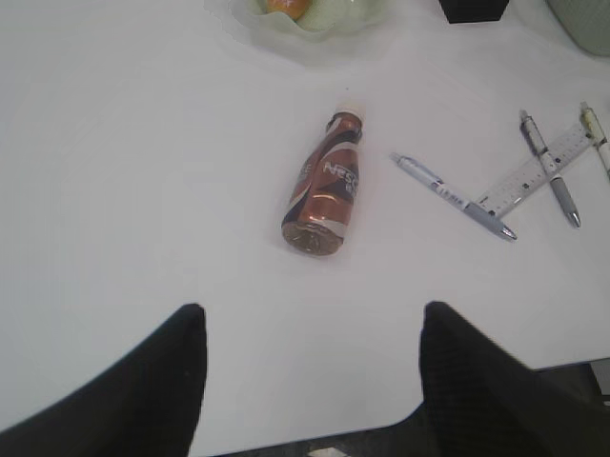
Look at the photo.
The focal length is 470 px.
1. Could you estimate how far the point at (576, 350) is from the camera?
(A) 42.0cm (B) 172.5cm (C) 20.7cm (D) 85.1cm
(A) 42.0cm
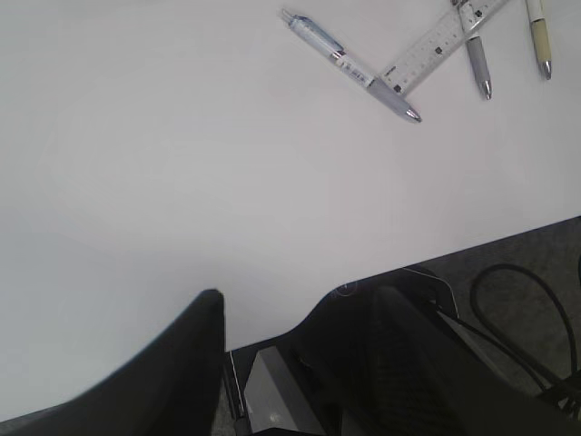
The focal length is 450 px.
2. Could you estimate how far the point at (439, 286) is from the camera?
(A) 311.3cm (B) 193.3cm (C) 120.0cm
(C) 120.0cm
